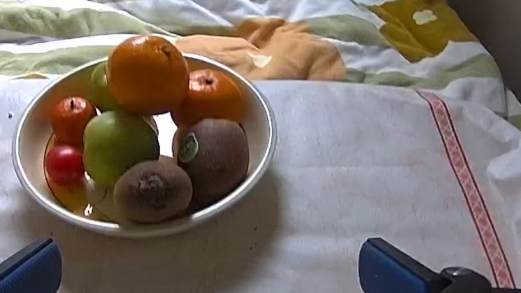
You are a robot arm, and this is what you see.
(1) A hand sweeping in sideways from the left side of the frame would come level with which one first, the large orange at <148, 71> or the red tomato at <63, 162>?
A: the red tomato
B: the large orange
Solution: A: the red tomato
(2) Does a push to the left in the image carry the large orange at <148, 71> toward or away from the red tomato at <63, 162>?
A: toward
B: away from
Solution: A: toward
